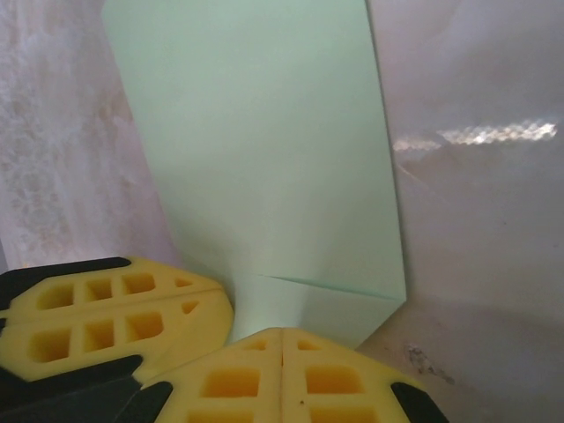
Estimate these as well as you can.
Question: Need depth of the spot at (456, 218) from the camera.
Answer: 6.7 centimetres.

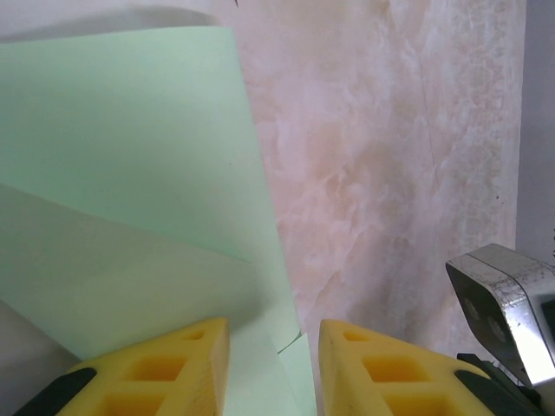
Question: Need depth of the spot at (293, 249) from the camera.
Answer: 12.2 centimetres.

